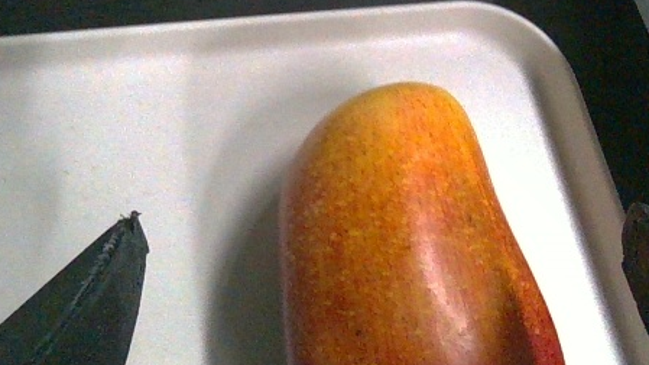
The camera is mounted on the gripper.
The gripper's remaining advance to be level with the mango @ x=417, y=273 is 0.7 cm.
